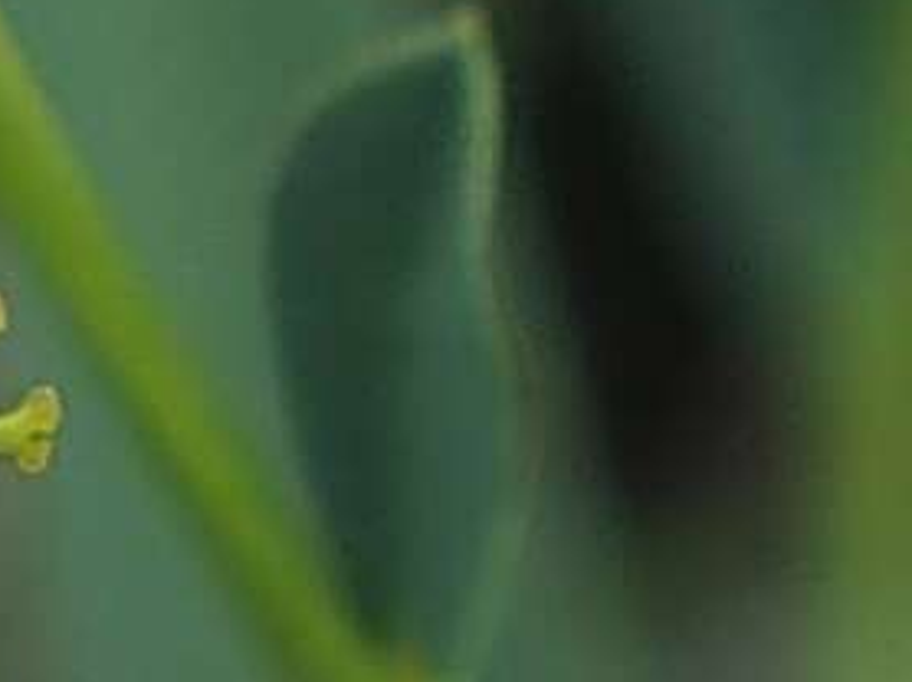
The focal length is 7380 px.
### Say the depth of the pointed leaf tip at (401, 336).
Looks like 15 centimeters.

